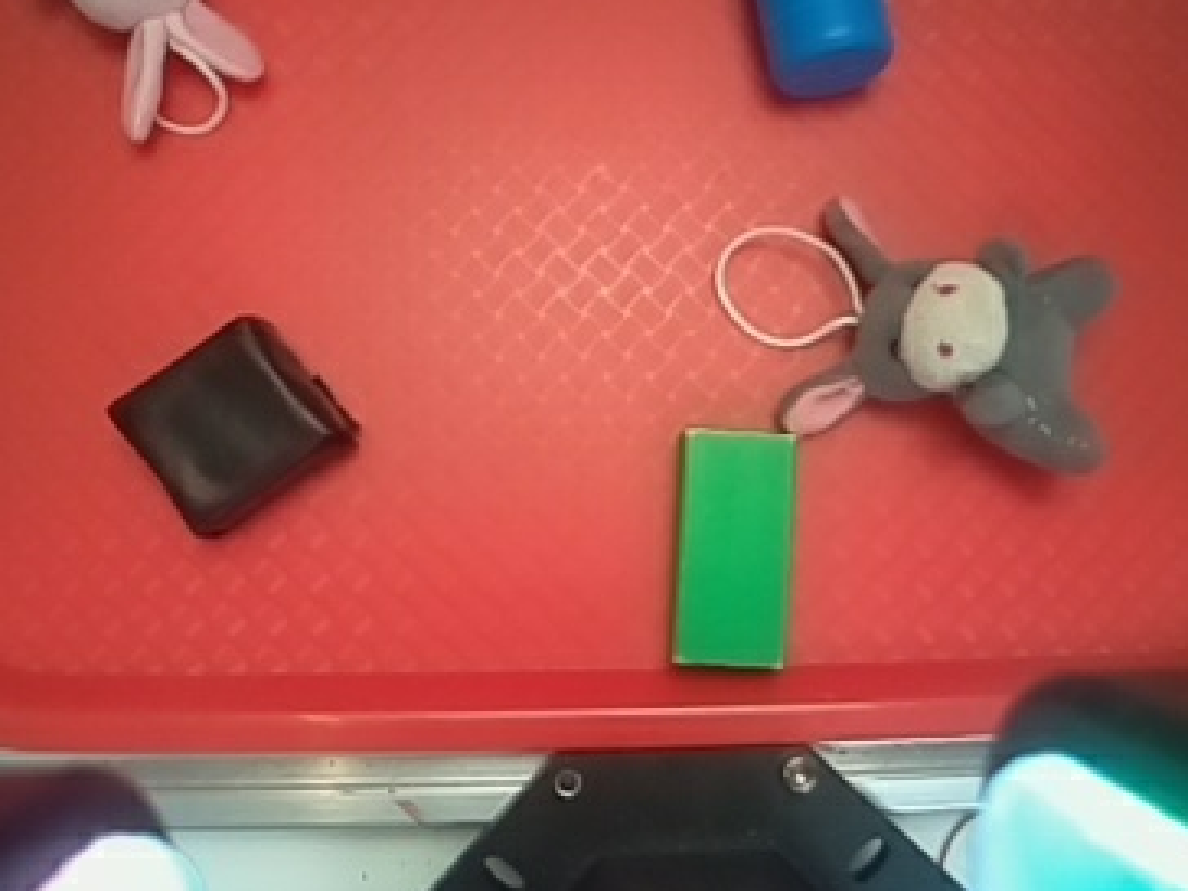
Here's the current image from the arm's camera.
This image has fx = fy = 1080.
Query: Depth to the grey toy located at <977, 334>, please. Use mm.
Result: around 263 mm
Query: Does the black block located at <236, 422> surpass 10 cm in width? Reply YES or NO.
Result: NO
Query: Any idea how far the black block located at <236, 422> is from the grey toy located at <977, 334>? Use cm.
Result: around 18.6 cm
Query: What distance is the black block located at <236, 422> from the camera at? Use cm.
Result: around 27.1 cm
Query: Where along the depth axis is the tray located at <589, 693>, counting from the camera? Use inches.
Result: around 11.0 in
